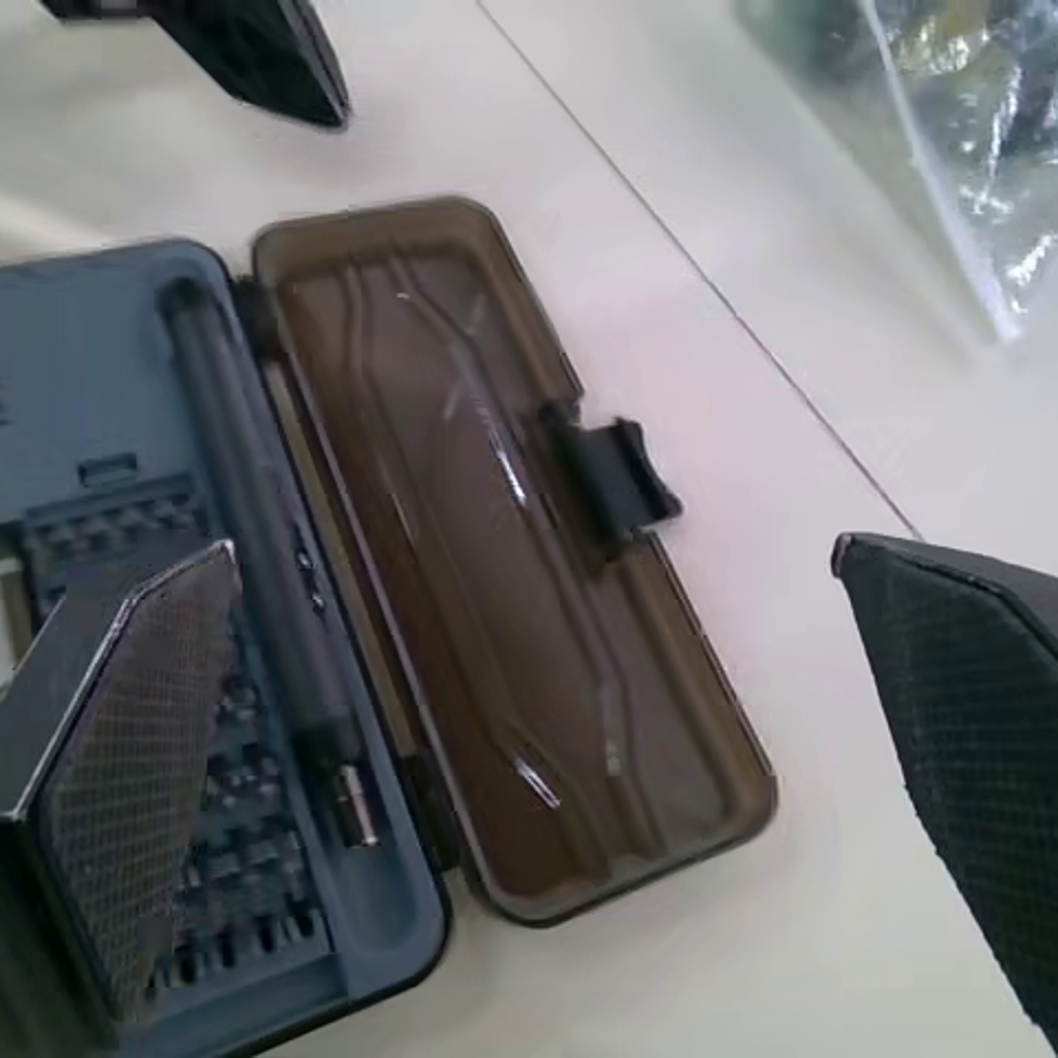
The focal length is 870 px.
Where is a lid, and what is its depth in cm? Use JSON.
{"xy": [547, 660], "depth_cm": 23.6}
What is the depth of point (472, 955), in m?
0.204
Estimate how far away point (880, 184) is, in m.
0.362
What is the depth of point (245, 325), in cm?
26.3
